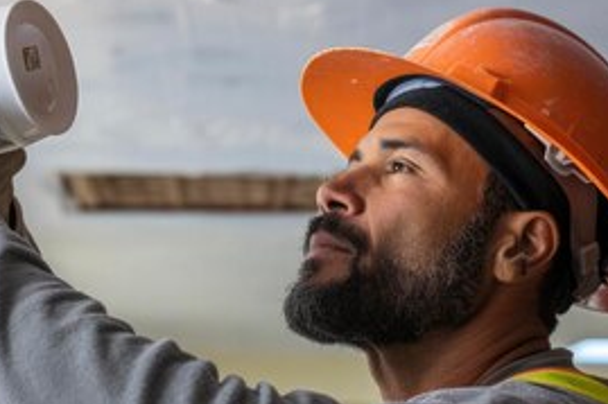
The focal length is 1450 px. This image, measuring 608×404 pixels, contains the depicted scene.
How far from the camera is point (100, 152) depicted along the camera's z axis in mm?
4556

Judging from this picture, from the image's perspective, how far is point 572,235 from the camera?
1362 mm

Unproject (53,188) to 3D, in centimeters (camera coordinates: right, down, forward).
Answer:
(-89, -5, 510)

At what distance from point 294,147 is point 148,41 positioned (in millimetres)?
1048

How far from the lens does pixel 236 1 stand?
326 cm

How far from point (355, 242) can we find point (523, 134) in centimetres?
20

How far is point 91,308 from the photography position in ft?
2.89

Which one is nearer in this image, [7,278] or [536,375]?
[7,278]

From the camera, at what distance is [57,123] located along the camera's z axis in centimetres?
125

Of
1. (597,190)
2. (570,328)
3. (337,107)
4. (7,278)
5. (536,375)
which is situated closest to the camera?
(7,278)

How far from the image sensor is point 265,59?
3.67 metres

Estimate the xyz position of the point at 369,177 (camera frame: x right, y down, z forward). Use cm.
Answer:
(6, -2, 129)

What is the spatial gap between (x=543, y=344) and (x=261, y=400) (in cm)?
51

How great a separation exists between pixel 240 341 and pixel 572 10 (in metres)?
6.37

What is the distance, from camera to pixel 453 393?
40.9 inches

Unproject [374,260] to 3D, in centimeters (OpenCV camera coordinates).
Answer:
(6, 5, 124)

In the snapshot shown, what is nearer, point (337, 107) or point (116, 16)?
point (337, 107)

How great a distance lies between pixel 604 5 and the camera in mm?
3298

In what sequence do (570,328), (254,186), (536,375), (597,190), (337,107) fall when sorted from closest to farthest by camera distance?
1. (536,375)
2. (597,190)
3. (337,107)
4. (254,186)
5. (570,328)

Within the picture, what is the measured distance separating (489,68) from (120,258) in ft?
16.9

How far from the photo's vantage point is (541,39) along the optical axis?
54.3 inches

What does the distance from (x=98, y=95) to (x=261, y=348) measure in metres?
5.97

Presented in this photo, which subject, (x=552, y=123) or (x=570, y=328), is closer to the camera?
(x=552, y=123)
